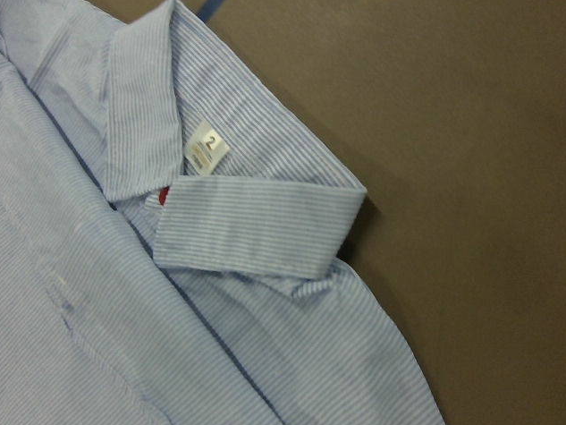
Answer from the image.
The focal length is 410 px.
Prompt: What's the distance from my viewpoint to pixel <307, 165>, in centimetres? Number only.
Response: 20.0

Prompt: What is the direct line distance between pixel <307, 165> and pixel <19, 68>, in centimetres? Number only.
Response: 23.3

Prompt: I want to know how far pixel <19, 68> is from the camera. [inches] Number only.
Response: 11.5

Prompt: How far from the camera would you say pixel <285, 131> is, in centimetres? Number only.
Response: 20.7

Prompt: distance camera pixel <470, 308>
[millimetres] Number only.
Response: 176

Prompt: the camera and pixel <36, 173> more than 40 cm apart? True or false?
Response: False.

